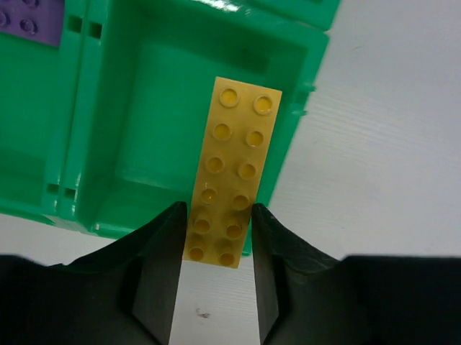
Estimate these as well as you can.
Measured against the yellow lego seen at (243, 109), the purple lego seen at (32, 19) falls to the left in the image.
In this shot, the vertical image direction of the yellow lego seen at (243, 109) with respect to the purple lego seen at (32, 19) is down.
